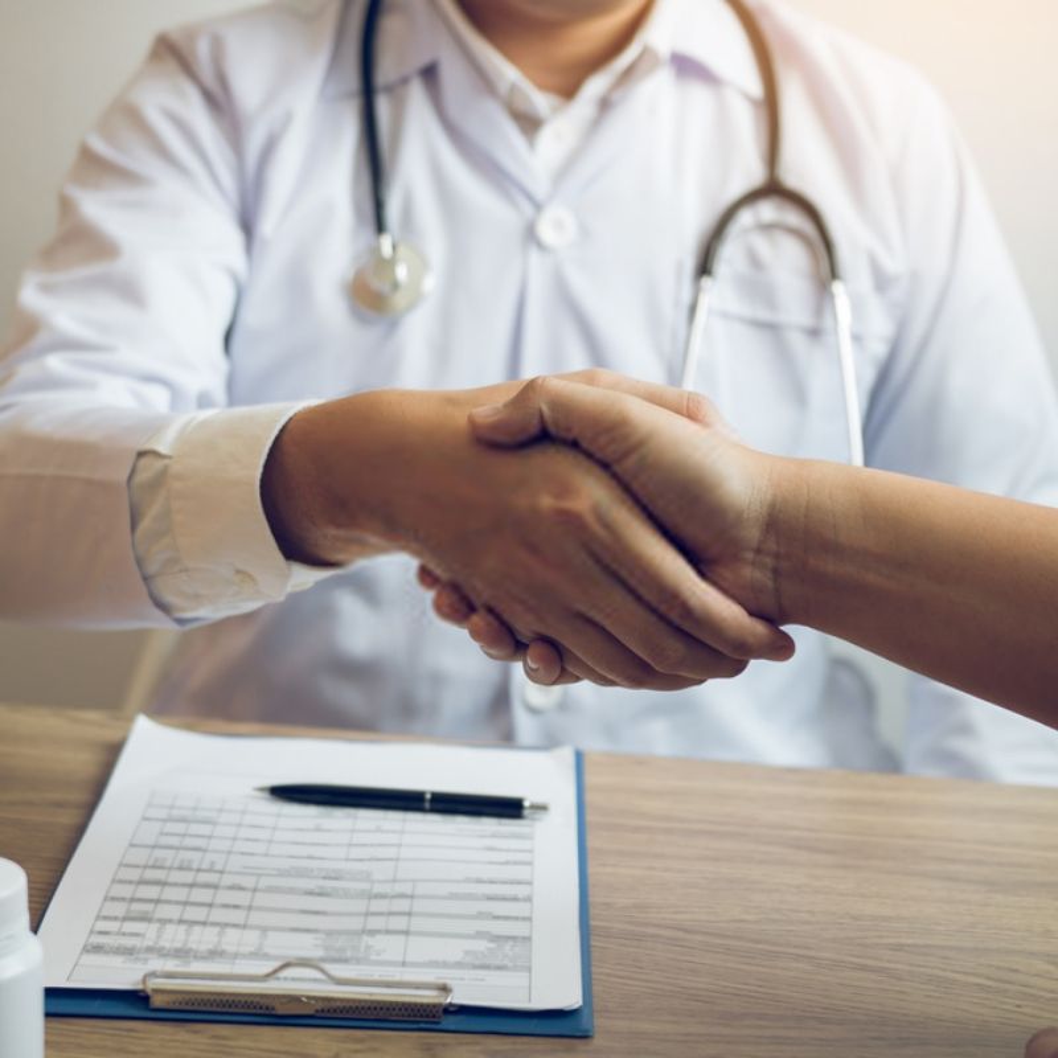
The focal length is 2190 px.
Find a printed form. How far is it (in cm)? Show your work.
Location: (322, 872)
Opposite edges: (72, 864), (575, 880)
Size in the image = √((575 − 72)² + (880 − 864)²) = 503 px
Actual size ≈ 21.6 cm
Depth = focal length × actual size ÷ size in the image = 2190 × 21.6 ÷ 503 = 94.0 cm
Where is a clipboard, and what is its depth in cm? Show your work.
Location: (374, 993)
Opposite edges: (49, 1013), (589, 970)
Size in the image = √((589 − 49)² + (1013 − 970)²) = 542 px
Actual size ≈ 21.0 cm
Depth = focal length × actual size ÷ size in the image = 2190 × 21.0 ÷ 542 = 84.9 cm
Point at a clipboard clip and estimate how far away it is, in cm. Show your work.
Location: (296, 993)
Opposite edges: (143, 988), (450, 1001)
Size in the image = √((450 − 143)² + (1001 − 988)²) = 307 px
Actual size ≈ 11.9 cm
Depth = focal length × actual size ÷ size in the image = 2190 × 11.9 ÷ 307 = 84.9 cm
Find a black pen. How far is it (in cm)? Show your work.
Location: (405, 799)
Opposite edges: (257, 788), (545, 810)
Size in the image = √((545 − 257)² + (810 − 788)²) = 289 px
Actual size ≈ 13.2 cm
Depth = focal length × actual size ÷ size in the image = 2190 × 13.2 ÷ 289 = 100.0 cm
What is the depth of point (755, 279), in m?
1.29
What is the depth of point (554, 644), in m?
1.04
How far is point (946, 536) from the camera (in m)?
0.95
